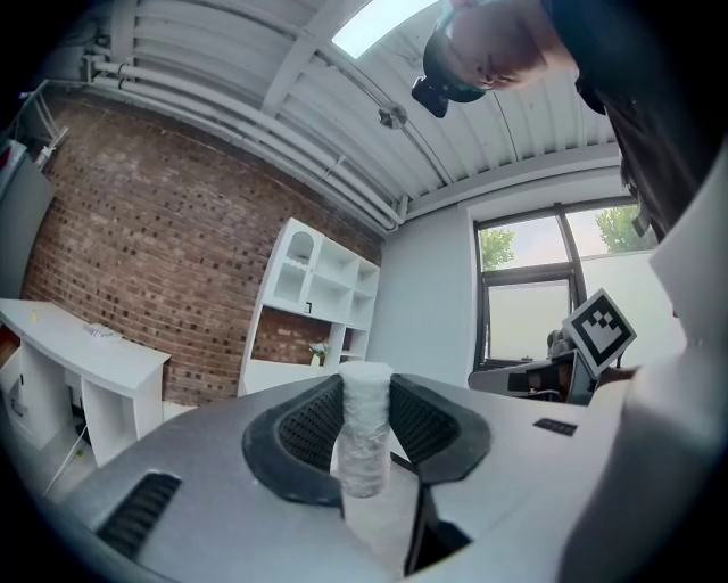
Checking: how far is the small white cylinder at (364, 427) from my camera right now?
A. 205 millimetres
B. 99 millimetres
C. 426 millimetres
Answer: B
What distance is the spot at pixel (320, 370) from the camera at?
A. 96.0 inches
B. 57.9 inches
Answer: B
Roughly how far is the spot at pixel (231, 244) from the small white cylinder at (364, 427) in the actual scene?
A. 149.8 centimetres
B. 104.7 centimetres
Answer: A
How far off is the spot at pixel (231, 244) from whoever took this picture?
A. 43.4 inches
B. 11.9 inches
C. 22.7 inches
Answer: A
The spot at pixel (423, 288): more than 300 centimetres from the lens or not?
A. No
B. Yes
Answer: A
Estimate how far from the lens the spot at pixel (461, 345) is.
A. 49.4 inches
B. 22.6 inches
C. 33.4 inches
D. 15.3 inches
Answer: A
